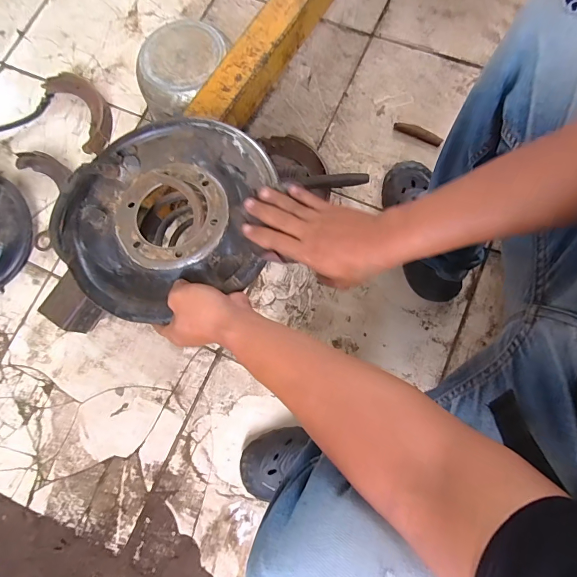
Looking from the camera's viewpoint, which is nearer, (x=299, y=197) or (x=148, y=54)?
(x=299, y=197)

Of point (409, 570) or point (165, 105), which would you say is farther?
point (165, 105)

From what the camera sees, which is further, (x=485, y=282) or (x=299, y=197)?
(x=485, y=282)

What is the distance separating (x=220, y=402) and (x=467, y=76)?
2.889 feet

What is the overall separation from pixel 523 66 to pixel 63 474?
3.035 feet

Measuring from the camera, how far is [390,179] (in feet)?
2.279

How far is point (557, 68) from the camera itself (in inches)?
13.17

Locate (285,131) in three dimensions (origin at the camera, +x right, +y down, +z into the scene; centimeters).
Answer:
(-0.6, -35.1, 80.2)

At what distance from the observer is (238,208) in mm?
420

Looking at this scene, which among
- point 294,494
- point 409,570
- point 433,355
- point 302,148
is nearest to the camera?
point 409,570

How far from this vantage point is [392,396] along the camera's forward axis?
26.5 centimetres

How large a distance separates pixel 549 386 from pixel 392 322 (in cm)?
38.6

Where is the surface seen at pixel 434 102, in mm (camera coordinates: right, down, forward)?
(324, -412, 798)

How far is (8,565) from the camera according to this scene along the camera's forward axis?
64.2 cm

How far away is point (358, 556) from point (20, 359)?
772mm

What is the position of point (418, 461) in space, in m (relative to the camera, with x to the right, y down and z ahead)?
(0.081, 0.109, 0.226)

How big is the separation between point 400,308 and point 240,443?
0.400 m

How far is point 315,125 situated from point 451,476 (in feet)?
2.486

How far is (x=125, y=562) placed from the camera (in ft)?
2.109

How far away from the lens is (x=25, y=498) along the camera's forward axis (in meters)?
0.667

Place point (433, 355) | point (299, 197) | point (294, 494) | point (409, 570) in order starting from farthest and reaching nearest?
point (433, 355) > point (299, 197) > point (294, 494) > point (409, 570)

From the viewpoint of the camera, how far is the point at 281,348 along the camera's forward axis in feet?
1.027

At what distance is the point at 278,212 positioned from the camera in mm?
408
